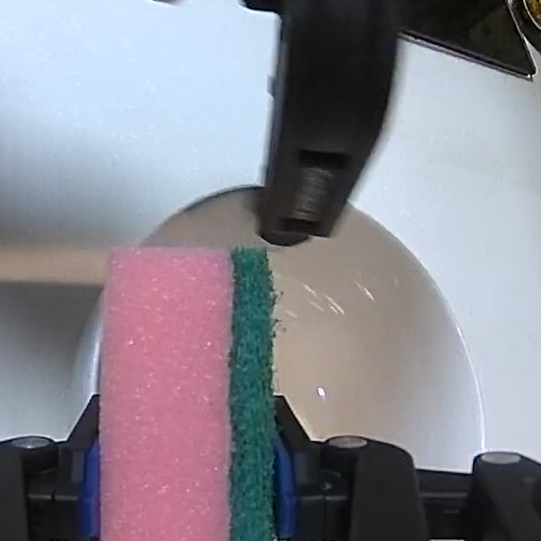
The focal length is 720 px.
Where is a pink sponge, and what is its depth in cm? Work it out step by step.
Location: (163, 359)
Edge pixels: (100, 424), (230, 427)
Size in the image = √((230 - 100)² + (427 - 424)²) = 130 px
True size ≈ 2.2 cm
Depth = focal length · true size / size in the image = 720 · 2.2 / 130 = 12.2 cm
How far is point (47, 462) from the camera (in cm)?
10.4
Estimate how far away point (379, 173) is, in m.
0.391
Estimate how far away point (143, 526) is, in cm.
11.2
